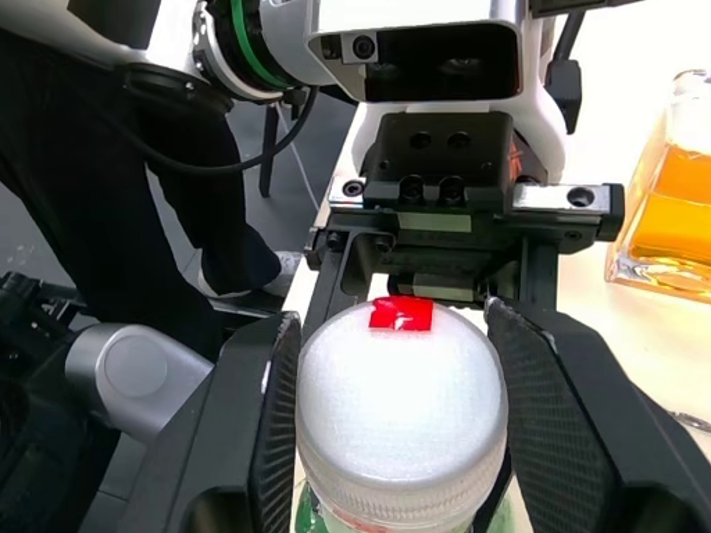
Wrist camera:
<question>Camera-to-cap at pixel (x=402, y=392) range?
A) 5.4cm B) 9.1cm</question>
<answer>B</answer>
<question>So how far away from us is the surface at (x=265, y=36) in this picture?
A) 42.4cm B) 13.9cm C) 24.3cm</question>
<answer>C</answer>
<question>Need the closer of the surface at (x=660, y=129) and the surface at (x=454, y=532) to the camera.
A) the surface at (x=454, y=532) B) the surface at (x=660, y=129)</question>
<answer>A</answer>
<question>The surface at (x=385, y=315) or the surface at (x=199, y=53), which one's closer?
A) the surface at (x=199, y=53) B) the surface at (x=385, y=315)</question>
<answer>B</answer>
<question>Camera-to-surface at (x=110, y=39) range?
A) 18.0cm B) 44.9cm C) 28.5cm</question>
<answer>C</answer>
